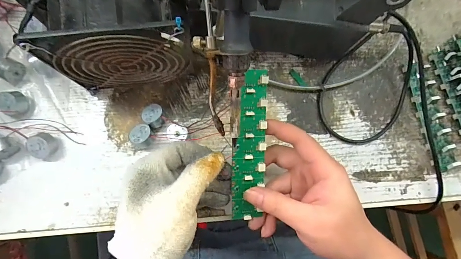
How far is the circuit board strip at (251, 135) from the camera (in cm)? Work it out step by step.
Edge pixels: (253, 69), (245, 219)
True size ≈ 13.6 cm
Size in pixels = √((253 − 245)² + (219 − 69)²) = 150 px
Focal length ≈ 270 px
Distance from the camera = focal length × true size ÷ size in pixels = 270 × 13.6 ÷ 150 = 24.5 cm
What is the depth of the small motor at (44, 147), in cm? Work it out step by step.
Edge pixels: (25, 145), (59, 145)
True size ≈ 3.5 cm
Size in pixels = 59 − 25 = 34 px
Distance from the camera = focal length × true size ÷ size in pixels = 270 × 3.5 ÷ 34 = 27.8 cm
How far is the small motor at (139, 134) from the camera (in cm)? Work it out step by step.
Edge pixels: (139, 124), (139, 148)
True size ≈ 2.7 cm
Size in pixels = 148 − 124 = 24 px
Distance from the camera = focal length × true size ÷ size in pixels = 270 × 2.7 ÷ 24 = 30.4 cm
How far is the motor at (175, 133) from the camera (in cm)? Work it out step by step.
Edge pixels: (165, 132), (188, 132)
True size ≈ 2.5 cm
Size in pixels = 188 − 165 = 23 px
Distance from the camera = focal length × true size ÷ size in pixels = 270 × 2.5 ÷ 23 = 29.3 cm
